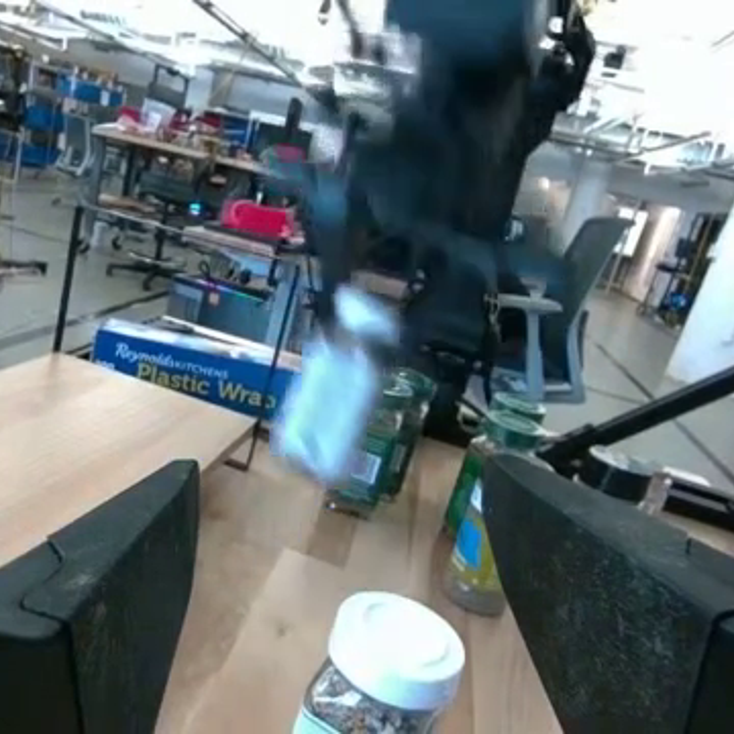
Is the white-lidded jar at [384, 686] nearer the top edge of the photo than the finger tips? No.
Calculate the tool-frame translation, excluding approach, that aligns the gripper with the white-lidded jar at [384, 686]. 2.5 cm right and 11.0 cm down.
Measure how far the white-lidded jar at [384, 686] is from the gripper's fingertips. About 13.0 cm.
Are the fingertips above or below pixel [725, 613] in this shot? Above.
